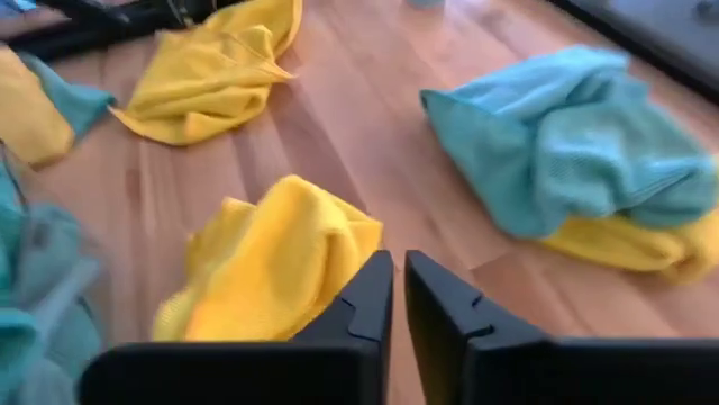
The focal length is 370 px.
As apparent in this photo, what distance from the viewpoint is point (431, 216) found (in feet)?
0.935

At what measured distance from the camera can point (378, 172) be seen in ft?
1.034

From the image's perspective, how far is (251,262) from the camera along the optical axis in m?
0.215

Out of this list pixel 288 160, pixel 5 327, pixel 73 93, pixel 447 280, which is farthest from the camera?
pixel 73 93

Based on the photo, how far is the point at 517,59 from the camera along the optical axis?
0.387 meters

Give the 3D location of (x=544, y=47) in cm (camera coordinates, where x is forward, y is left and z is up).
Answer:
(39.3, -19.5, 17.0)

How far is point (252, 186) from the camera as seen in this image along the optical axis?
1.043ft

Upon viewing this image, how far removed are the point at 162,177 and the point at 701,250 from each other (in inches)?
16.24

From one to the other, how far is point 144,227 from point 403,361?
0.772ft

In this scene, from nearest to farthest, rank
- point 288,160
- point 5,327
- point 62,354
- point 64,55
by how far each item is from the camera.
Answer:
point 5,327
point 62,354
point 288,160
point 64,55

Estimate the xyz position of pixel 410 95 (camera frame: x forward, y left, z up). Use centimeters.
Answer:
(36.9, -4.6, 11.0)

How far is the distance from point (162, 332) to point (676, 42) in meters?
0.506

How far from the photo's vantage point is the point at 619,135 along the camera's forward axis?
0.248m

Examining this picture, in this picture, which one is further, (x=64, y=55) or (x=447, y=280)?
(x=64, y=55)

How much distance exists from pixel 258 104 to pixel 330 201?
0.190 metres

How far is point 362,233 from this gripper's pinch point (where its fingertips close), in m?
0.154

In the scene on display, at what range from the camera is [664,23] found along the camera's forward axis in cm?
37.2

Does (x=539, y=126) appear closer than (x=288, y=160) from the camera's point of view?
Yes

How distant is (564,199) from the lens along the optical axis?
0.221 meters

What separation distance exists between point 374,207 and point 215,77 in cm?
22.4

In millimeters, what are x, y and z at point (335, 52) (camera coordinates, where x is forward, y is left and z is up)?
(423, 35, 177)

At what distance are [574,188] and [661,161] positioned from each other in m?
0.062

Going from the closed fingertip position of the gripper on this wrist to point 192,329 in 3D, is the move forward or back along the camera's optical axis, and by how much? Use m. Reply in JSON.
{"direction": "forward", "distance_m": 0.089}

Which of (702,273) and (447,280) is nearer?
(447,280)

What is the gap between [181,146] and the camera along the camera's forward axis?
355 millimetres

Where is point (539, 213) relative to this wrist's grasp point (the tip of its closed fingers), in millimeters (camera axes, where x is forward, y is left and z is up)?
(125, -102, 13)

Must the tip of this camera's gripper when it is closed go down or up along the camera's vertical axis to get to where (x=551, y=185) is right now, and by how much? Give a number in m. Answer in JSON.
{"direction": "up", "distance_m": 0.031}
